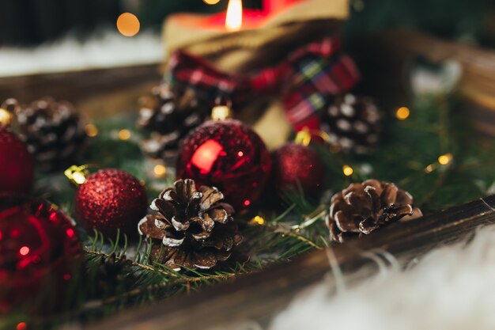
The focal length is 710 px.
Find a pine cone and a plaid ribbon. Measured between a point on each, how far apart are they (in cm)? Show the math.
Pine cone: at (190, 226), depth ≈ 38.8 cm
Plaid ribbon: at (277, 81), depth ≈ 53.1 cm
Difference across the image ≈ 11.1 cm
Depth difference = 53.1 - 38.8 = 14.3 cm
Total distance = √(difference across the image² + depth difference²) = √(11.1² + 14.3²) = 18.1 cm
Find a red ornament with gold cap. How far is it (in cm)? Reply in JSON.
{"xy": [226, 161], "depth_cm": 40.7}
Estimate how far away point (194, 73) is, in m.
0.519
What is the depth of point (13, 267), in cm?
32.1
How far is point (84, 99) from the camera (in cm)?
62.3
